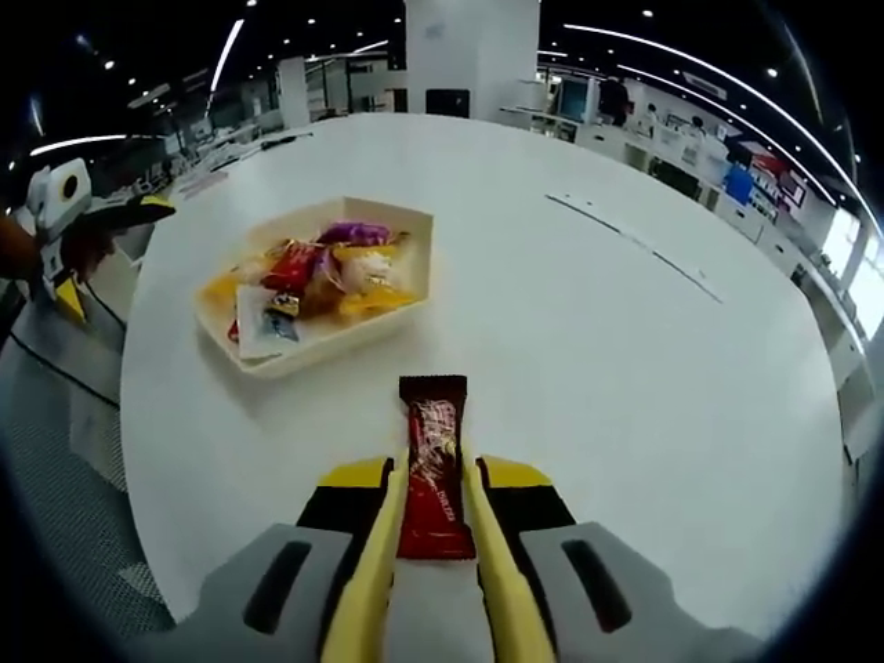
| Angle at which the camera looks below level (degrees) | 49 deg |
